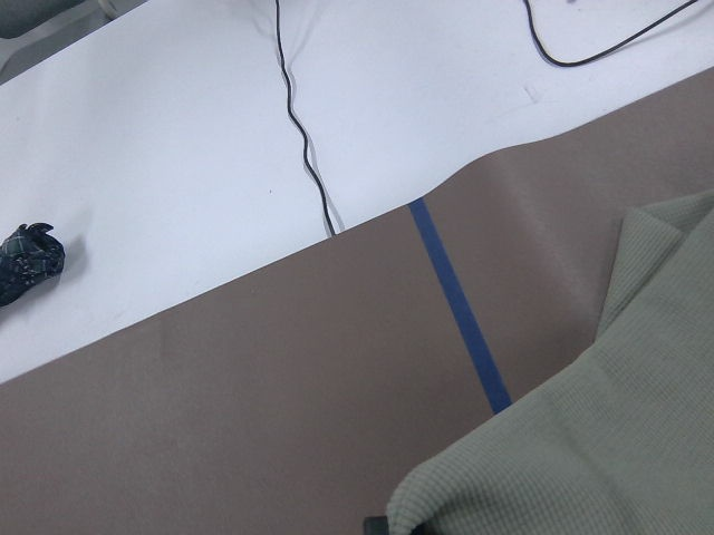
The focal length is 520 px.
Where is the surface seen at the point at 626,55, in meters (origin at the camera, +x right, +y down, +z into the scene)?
(0.196, -0.157, 0.376)

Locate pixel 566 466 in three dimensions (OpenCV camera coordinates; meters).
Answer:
(0.080, 0.075, 0.198)

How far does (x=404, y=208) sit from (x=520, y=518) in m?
0.205

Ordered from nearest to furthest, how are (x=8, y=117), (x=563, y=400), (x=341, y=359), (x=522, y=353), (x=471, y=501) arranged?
1. (x=471, y=501)
2. (x=563, y=400)
3. (x=522, y=353)
4. (x=341, y=359)
5. (x=8, y=117)

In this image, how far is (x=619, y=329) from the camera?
0.832ft

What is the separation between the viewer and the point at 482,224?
0.311 m

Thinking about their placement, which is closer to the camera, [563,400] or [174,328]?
[563,400]

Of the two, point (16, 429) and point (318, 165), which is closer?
point (16, 429)

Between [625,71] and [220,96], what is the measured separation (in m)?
0.384

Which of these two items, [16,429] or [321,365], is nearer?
[321,365]

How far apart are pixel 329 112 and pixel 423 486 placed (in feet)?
1.242

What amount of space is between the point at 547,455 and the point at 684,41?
0.324 m

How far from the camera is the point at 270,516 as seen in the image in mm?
271

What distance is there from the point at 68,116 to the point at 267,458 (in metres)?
0.556

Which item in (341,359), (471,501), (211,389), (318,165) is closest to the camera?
(471,501)

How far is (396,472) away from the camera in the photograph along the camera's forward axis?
0.260 metres

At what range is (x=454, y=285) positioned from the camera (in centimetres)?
29.8

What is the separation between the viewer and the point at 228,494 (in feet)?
0.936

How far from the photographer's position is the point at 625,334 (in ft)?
0.823

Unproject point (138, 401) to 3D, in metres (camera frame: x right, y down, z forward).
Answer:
(-0.142, 0.086, 0.338)

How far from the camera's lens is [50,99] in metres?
0.677

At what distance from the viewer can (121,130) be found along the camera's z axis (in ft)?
1.930

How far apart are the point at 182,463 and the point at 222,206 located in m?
0.241
